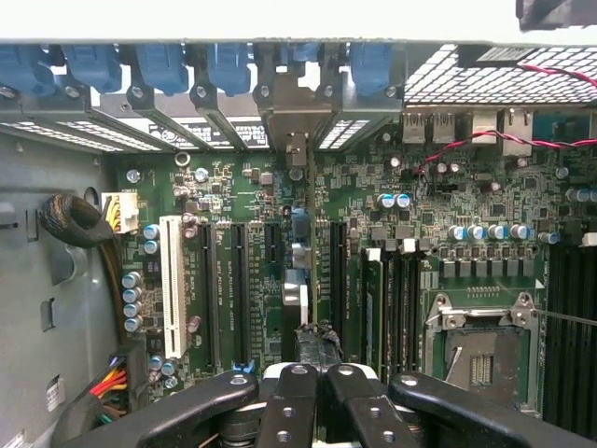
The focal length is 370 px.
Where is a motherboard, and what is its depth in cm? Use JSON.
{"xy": [415, 256], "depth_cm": 22.5}
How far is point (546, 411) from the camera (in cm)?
24.5
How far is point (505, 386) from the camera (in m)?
0.242
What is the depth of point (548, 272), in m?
0.238
